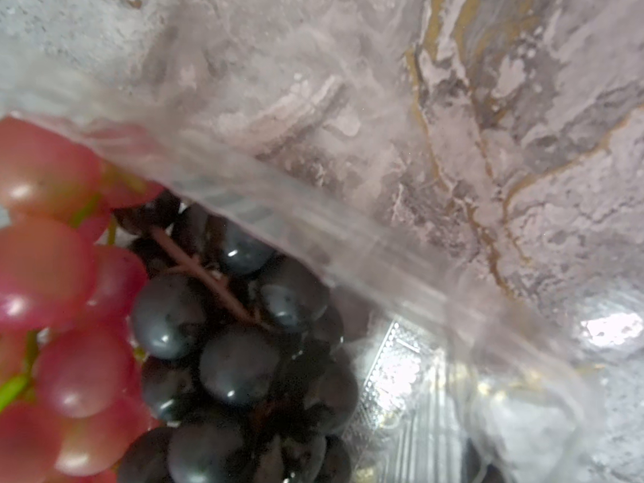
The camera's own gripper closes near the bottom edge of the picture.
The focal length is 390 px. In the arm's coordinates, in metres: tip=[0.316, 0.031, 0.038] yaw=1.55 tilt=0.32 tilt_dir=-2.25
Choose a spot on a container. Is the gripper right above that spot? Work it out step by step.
Container: at (440, 417)
Spot straight below the gripper: (391, 390)
Error right in the picture ≈ 0.015 m
Error up in the picture ≈ -0.007 m
Picture right, in the arm's axes = (cos(yaw), sin(yaw)) = (cos(1.55), sin(1.55)) = (0.021, 1.000)
Picture up, in the arm's axes = (-sin(yaw), cos(yaw)) = (-1.000, 0.021)
Move = error right * picture right + error up * picture up = 0.015 * (0.021, 1.000) + (-0.007) * (-1.000, 0.021) = (0.007, 0.015) m
Goal = tip + move = (0.316, 0.031) + (0.007, 0.015) = (0.323, 0.046) m
Distance to move = sqrt(0.007^2 + 0.015^2) = 0.017 m
Lined up (within 0.02 m)? 0.017 < 0.02, so yes
